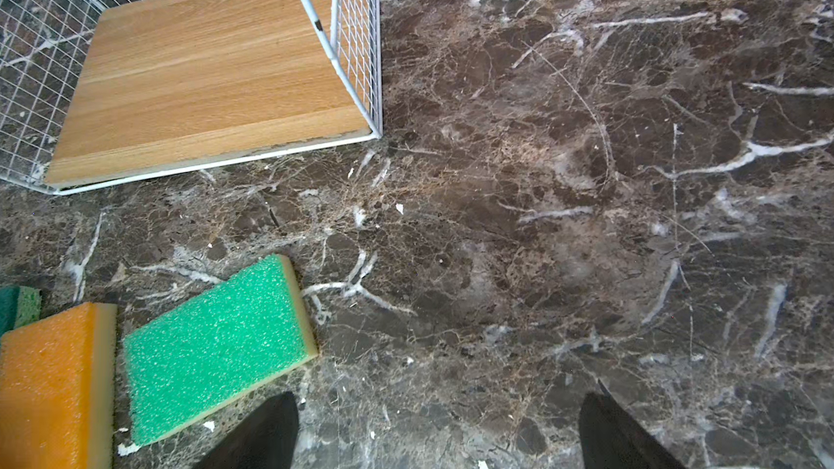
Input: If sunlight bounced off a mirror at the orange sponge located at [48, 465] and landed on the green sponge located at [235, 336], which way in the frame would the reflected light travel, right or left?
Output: right
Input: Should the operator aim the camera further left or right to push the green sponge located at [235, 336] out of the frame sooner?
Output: right
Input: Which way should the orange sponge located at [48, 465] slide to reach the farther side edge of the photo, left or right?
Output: right
